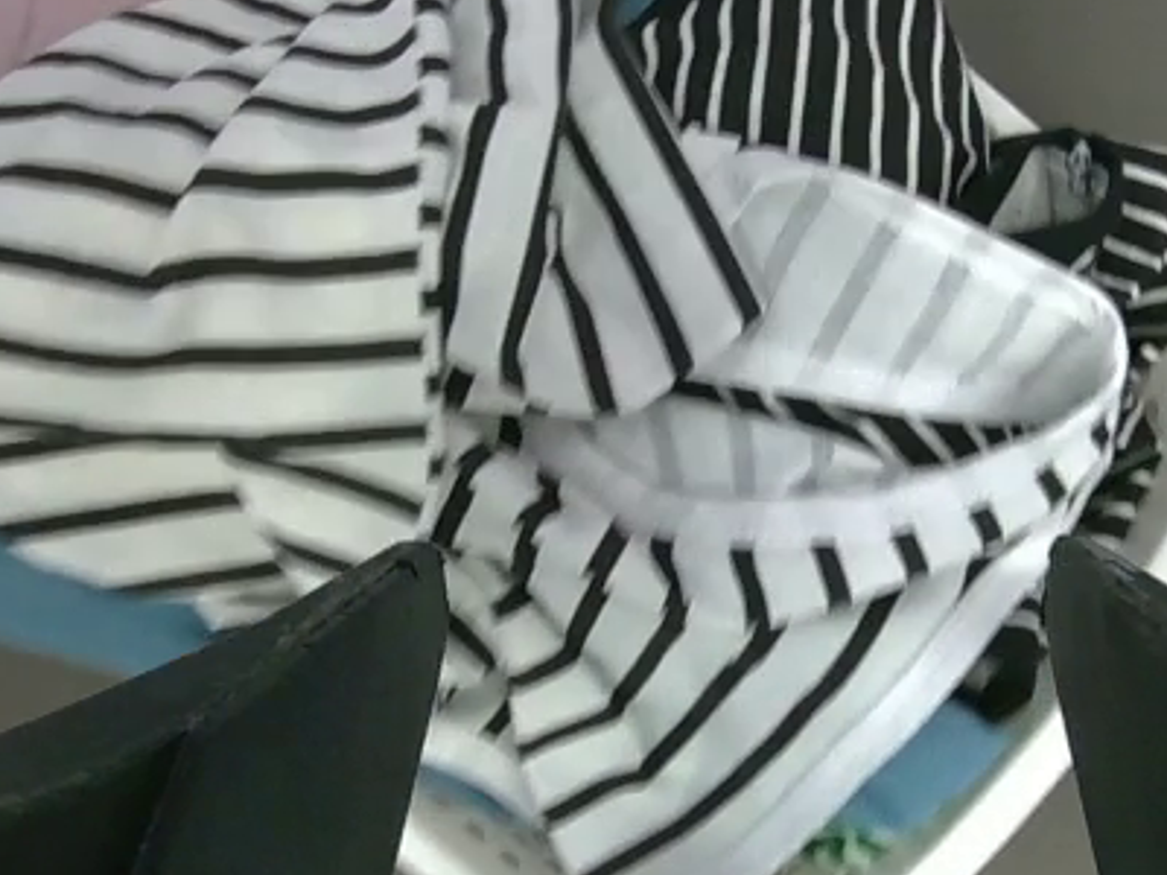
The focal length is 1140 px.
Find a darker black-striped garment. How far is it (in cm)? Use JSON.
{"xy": [797, 33], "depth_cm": 26.0}
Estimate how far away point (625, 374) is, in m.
0.247
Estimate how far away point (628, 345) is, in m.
0.249
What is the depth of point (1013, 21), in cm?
39.2
